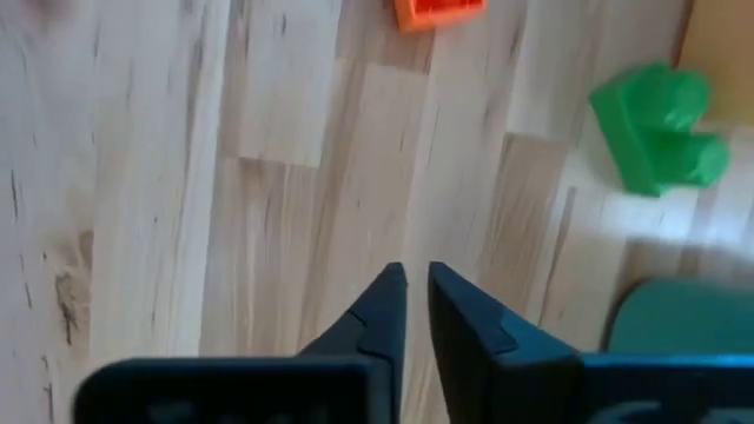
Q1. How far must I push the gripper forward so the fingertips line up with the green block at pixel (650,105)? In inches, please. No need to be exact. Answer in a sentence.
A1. Counting only the direction the gripper points, the green block at pixel (650,105) is ahead of the jaw tips by 4 in.

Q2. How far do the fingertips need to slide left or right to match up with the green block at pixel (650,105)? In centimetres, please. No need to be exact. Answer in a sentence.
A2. Lining my fingers up with the green block at pixel (650,105) takes a sideways move of 12 cm right.

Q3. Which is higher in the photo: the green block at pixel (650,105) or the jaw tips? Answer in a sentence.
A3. The green block at pixel (650,105) is higher in the photo.

